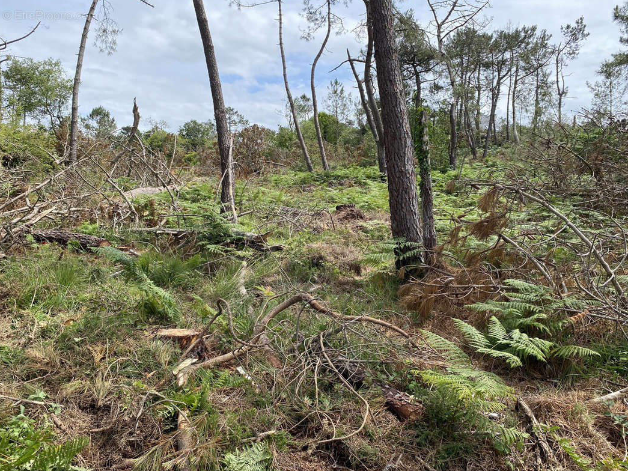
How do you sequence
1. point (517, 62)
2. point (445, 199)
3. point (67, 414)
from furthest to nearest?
point (517, 62) → point (445, 199) → point (67, 414)

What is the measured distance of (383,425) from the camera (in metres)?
2.39

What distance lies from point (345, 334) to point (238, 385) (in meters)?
0.90

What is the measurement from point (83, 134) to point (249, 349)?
13.8 metres

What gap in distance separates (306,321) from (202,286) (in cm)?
144

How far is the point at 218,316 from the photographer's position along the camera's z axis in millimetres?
3147

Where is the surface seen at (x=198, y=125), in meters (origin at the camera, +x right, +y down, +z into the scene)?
(-9.59, -9.10, 29.85)

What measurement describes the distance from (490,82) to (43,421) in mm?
33653

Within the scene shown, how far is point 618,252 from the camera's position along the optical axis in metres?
4.05

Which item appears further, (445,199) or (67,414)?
(445,199)

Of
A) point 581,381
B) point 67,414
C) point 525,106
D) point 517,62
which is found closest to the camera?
point 67,414

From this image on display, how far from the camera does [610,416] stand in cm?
242

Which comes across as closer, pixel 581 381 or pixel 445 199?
pixel 581 381

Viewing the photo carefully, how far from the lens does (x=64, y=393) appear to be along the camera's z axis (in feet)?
7.90

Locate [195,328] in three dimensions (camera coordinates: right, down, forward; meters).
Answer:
(-1.06, 0.83, 3.23)

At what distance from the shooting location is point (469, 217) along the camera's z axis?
7.46 meters

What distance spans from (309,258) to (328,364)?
2732 mm

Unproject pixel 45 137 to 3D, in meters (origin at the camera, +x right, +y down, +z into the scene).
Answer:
(-9.94, -3.62, 13.38)

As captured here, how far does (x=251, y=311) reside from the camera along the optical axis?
3.51 meters

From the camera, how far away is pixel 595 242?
383cm

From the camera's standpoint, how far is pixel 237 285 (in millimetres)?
4205

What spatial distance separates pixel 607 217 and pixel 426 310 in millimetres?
2534
